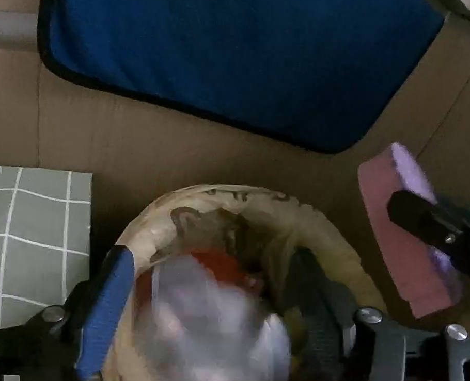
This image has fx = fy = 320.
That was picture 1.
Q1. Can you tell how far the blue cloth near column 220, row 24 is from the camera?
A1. About 20.9 centimetres.

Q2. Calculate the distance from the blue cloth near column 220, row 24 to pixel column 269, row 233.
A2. About 18.1 centimetres.

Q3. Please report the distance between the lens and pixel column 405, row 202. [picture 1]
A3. About 14.2 centimetres.

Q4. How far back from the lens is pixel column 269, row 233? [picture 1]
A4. About 28.3 centimetres.

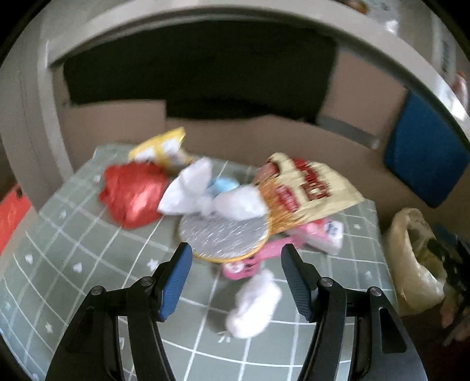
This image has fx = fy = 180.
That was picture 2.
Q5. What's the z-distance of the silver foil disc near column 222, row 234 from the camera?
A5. About 19.0 centimetres.

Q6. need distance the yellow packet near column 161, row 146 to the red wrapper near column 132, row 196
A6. About 6.9 centimetres.

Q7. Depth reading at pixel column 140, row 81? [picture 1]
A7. About 22.1 centimetres.

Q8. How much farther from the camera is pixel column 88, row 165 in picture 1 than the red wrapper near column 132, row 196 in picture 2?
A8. 8.2 centimetres.

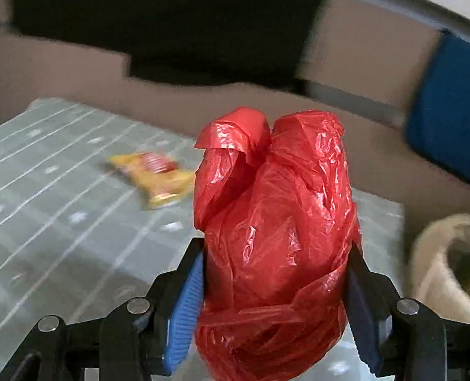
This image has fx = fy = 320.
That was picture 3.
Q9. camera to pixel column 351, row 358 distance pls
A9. About 22.8 centimetres.

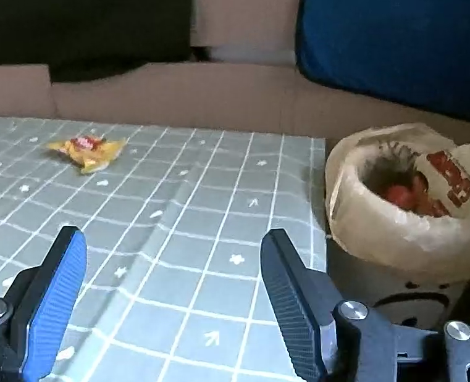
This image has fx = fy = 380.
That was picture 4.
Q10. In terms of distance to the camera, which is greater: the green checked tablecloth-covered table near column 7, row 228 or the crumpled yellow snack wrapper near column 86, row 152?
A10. The crumpled yellow snack wrapper.

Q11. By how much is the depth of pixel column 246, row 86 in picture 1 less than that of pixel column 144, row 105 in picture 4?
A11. 36.0 centimetres.

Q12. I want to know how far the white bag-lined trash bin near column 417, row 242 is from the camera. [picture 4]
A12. About 35.7 centimetres.

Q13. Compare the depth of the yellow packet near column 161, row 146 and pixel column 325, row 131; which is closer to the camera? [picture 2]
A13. The yellow packet near column 161, row 146.

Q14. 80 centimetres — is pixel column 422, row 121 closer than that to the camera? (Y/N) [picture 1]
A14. Y.

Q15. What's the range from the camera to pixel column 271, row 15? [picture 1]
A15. About 21.6 centimetres.

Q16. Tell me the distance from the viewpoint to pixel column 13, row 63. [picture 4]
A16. About 60.9 centimetres.

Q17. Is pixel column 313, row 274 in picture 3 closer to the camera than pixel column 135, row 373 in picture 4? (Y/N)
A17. Y.

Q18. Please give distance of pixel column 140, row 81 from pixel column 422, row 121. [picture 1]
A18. About 32.9 centimetres.

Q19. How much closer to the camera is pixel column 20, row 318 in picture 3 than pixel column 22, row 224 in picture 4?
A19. 17.5 centimetres.

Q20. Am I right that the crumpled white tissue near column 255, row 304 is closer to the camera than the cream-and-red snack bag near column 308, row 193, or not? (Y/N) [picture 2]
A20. Y.

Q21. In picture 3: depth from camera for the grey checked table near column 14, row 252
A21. About 24.5 centimetres.

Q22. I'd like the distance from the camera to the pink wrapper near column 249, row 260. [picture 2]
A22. About 18.2 centimetres.

